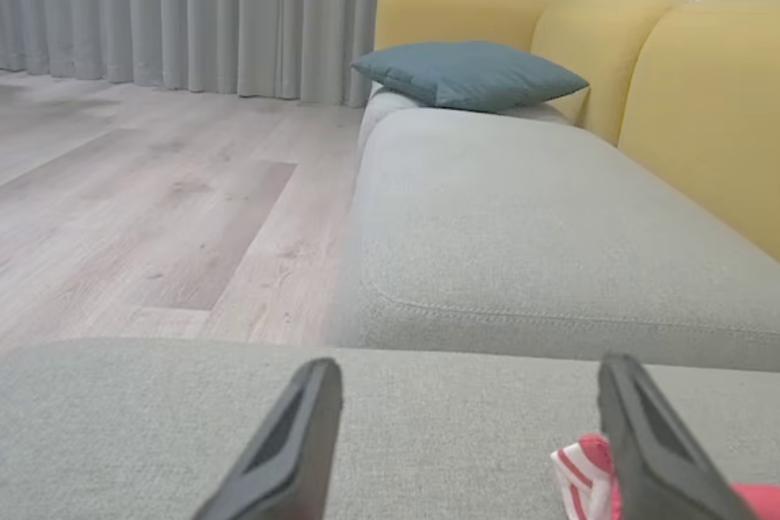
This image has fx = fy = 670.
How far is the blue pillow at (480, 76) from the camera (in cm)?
182.2
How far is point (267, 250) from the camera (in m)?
1.58
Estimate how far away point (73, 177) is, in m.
1.94
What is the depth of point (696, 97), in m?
1.25
